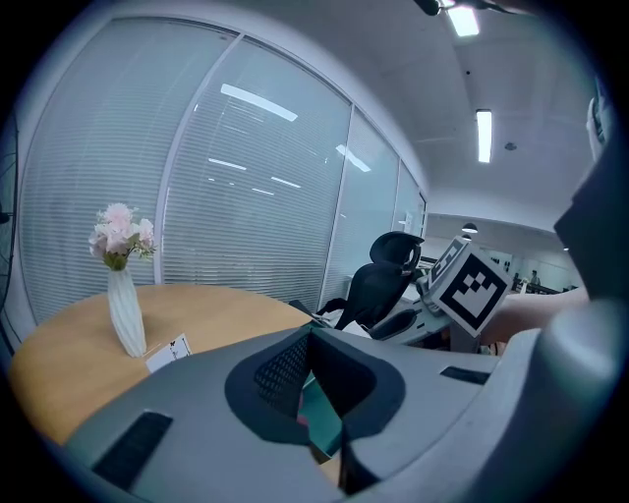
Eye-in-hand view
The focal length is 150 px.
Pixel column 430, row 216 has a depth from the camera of 132.8in.
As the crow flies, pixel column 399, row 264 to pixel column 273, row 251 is 28.0in.
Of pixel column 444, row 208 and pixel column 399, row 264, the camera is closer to pixel column 399, row 264.
